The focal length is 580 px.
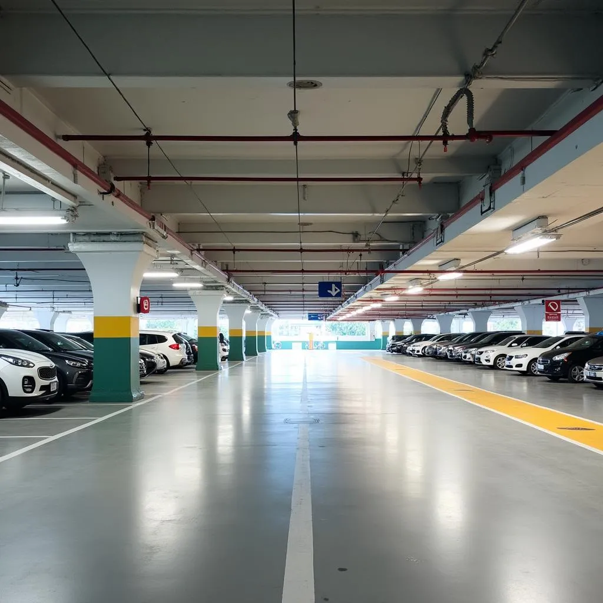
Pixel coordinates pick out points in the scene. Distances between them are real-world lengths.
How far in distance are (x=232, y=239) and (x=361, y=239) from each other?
10.7ft

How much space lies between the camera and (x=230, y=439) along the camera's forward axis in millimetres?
7715

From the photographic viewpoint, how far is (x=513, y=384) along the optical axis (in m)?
16.0

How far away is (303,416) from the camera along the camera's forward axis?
32.0 feet

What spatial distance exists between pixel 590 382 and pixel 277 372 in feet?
34.5

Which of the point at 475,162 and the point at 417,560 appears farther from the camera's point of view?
the point at 475,162

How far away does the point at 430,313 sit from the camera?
45969 mm

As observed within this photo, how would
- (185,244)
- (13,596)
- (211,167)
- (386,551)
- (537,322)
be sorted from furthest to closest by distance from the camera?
(537,322)
(185,244)
(211,167)
(386,551)
(13,596)

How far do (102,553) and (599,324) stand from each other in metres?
26.6

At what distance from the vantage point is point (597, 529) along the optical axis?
4086mm

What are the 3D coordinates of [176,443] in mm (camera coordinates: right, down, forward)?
(-1594, 1820, 7379)

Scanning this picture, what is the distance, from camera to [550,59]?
541cm

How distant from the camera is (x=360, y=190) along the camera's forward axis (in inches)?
425

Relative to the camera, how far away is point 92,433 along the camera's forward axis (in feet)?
27.0

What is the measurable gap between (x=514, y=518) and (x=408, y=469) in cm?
165

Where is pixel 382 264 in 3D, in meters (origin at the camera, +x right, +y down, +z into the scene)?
(2.78, -1.28, 19.80)

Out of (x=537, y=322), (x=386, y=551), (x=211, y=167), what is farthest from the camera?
(x=537, y=322)

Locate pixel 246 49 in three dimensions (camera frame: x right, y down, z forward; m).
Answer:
(-0.51, -2.32, 5.31)

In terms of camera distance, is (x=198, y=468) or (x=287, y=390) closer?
(x=198, y=468)

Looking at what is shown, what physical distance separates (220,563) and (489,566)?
1624 millimetres

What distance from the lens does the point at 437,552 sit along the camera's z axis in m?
3.69

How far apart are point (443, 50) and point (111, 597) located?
5.03 m

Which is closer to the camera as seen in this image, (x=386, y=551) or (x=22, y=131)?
(x=386, y=551)
